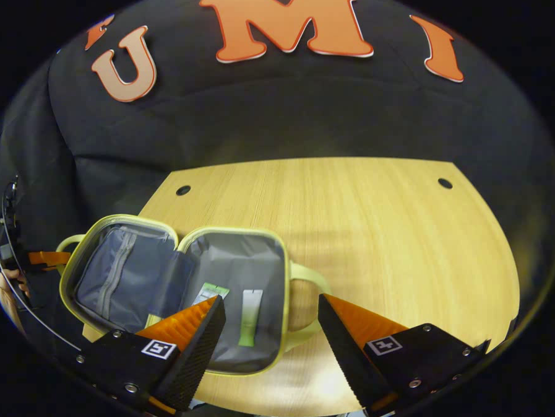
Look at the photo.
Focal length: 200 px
Q: depth of pixel (x=351, y=174)
No need to be exact. Write numbers in words.
A: fifty-three centimetres
Q: depth of the table at (x=363, y=235)
No need to be exact. Write numbers in words.
A: forty centimetres
Q: depth of pixel (x=365, y=138)
No need to be exact. Write numbers in words.
A: fifty-two centimetres
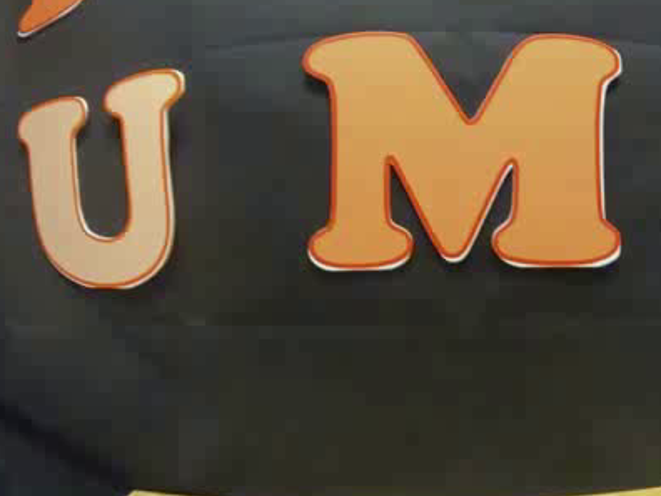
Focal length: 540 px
Q: depth of pixel (x=621, y=204)
No need to be exact. Write numbers in words.
A: fifty-six centimetres
Q: depth of pixel (x=132, y=391)
No need to be exact. Write numbers in words.
A: sixty-eight centimetres
Q: depth of pixel (x=82, y=406)
No need to be exact. Write numbers in words.
A: sixty-nine centimetres
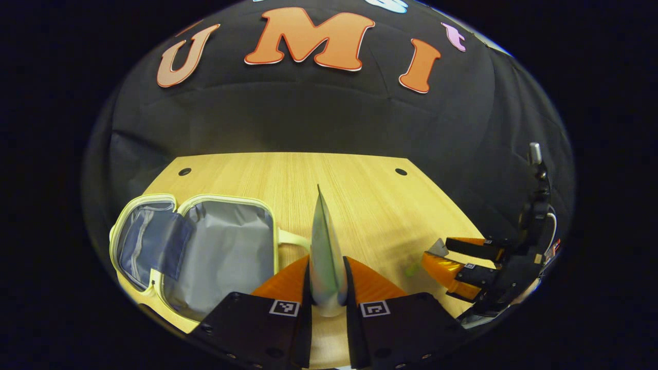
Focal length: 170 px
Q: depth of the suitcase at (x=205, y=252)
No need to be exact. Write numbers in words.
A: twenty-four centimetres
Q: depth of the wooden table at (x=329, y=174)
No need to be exact. Write numbers in words.
A: fifty-six centimetres
Q: depth of the flat-ended tube at (x=326, y=257)
No need to be exact. Write numbers in words.
A: ten centimetres
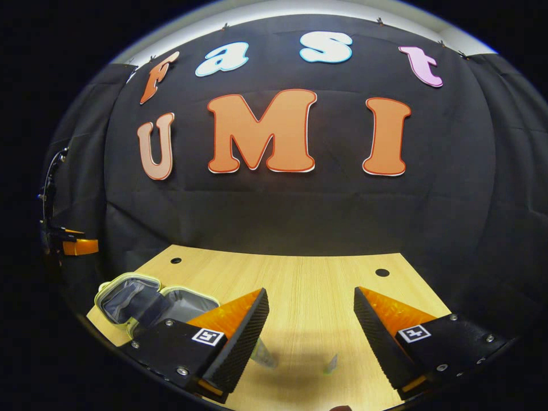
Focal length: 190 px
Q: depth of pixel (x=311, y=268)
No need to be exact. Write numbers in words.
A: sixty-two centimetres
Q: depth of pixel (x=293, y=156)
No need to be exact. Write numbers in words.
A: fifty-four centimetres
Q: depth of pixel (x=293, y=141)
No need to be exact. Write numbers in words.
A: fifty-three centimetres
